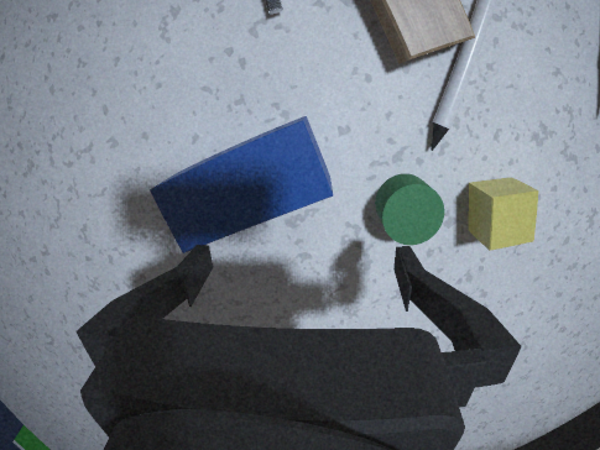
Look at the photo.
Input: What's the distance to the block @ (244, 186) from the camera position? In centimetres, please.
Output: The depth is 14 centimetres.
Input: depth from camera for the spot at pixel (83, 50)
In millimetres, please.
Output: It's 154 millimetres away.
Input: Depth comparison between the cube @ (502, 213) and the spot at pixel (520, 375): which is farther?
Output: The spot at pixel (520, 375) is more distant.
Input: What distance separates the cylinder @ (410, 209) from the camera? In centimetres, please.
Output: 16 centimetres.
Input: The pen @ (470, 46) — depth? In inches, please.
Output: Approximately 5 inches.
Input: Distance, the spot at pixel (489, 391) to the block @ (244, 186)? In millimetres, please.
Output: The distance is about 279 millimetres.
